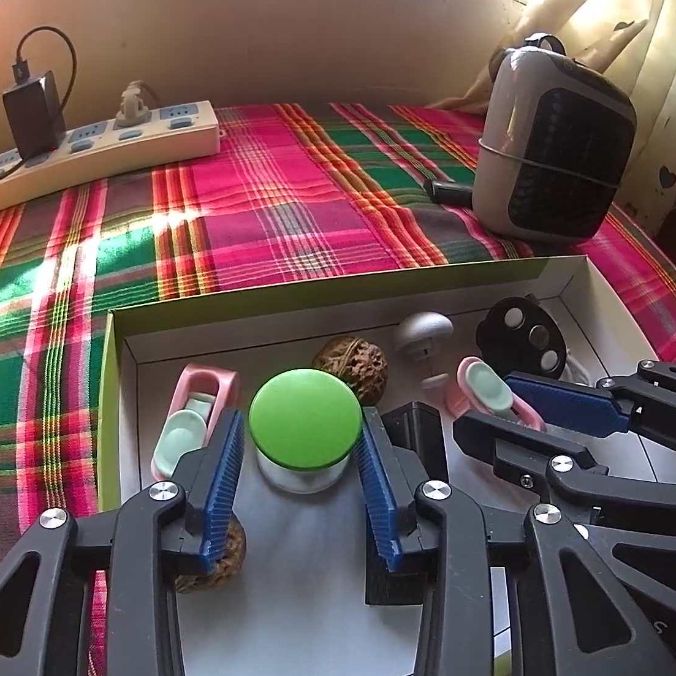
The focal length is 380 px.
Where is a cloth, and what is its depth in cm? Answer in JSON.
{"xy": [305, 192], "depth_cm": 24.7}
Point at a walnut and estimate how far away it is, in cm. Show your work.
Location: (350, 358)
Edges: (327, 343), (385, 387)
Size in pixels = √((385 - 327)² + (387 - 343)²) = 73 px
Physical size ≈ 2.7 cm
Depth = focal length · physical size / size in pixels = 380 · 2.7 / 73 = 14.1 cm
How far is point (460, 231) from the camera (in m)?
0.229
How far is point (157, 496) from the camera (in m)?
0.075
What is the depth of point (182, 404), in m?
0.121
